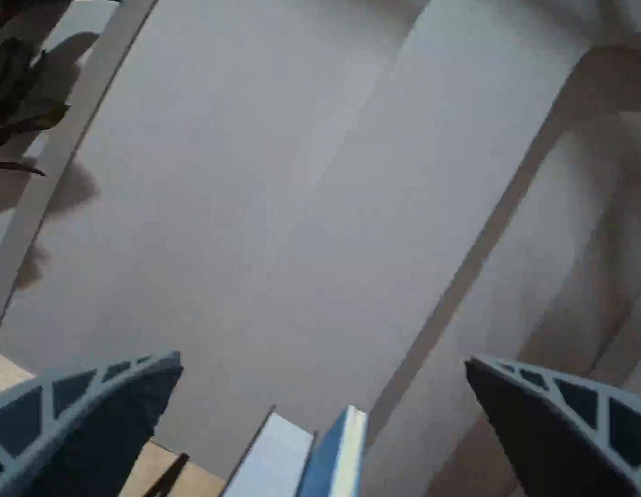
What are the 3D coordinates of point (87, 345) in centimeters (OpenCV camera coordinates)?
(-84.5, 35.5, 152.7)

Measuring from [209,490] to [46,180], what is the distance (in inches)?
48.43

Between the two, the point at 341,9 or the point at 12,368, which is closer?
the point at 12,368

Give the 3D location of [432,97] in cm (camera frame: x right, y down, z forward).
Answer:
(33.4, -45.0, 126.7)

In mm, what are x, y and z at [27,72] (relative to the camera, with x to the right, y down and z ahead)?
(-805, -480, 1087)

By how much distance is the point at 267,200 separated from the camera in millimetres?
1477

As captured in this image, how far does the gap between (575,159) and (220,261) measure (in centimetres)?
132.9

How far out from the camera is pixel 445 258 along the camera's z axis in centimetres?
133.7

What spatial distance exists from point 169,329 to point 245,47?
100.6cm

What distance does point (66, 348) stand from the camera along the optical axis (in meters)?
1.526

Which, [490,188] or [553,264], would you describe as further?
[553,264]

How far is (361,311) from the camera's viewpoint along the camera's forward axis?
1353mm

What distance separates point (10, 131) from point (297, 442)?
126.6 centimetres

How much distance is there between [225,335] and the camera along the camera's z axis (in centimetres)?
153.5

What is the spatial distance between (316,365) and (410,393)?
44.5 centimetres

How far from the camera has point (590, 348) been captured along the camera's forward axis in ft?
5.270

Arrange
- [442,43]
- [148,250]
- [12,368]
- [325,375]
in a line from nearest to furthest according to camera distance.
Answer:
[12,368] < [442,43] < [325,375] < [148,250]

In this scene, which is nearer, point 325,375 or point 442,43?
point 442,43

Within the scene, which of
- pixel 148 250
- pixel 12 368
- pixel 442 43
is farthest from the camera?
pixel 148 250

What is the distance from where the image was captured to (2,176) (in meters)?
1.238

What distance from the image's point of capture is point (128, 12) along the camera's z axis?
4.109ft

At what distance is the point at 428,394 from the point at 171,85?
4.695 feet

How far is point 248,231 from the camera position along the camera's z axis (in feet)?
4.888
